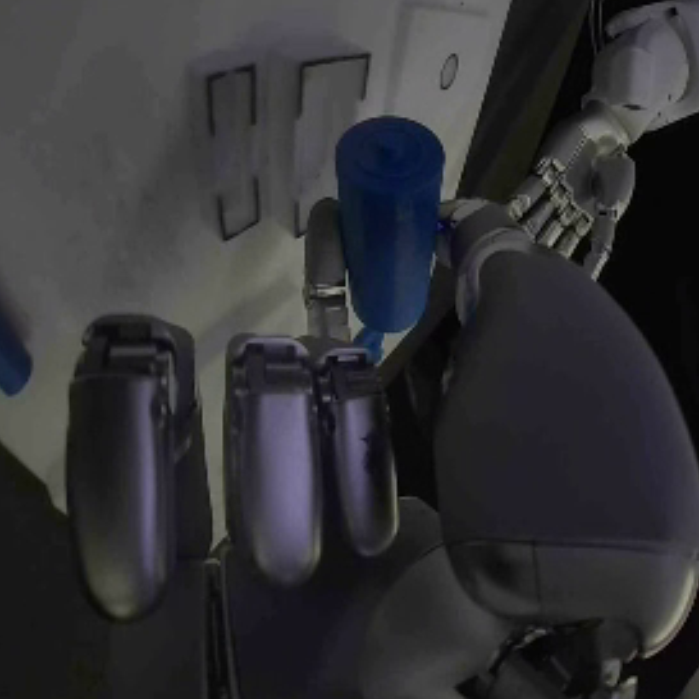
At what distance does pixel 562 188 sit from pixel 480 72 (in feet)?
0.43

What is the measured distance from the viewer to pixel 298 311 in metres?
0.21

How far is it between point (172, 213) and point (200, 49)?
0.05 m

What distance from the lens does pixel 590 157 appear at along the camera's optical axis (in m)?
0.27

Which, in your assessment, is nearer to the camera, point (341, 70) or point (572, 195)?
point (341, 70)

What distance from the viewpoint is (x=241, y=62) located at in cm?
10.2

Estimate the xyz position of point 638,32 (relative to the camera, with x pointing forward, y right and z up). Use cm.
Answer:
(20.1, 28.6, 25.3)

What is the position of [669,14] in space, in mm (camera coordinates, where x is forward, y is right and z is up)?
(185, 336, 283)

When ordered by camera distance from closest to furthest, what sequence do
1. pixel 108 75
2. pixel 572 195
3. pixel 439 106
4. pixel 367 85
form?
pixel 108 75, pixel 367 85, pixel 439 106, pixel 572 195

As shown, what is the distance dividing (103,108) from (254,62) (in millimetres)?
55

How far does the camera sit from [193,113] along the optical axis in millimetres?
101

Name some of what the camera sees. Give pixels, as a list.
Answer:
- white rectangular task board (75, 24)

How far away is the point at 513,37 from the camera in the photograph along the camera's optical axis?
0.24 m

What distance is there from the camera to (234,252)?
151 mm

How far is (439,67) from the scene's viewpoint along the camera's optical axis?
0.593 feet

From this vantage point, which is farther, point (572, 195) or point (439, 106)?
point (572, 195)

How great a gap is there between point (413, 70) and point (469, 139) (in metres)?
0.15

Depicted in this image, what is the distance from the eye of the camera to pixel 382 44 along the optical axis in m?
0.14
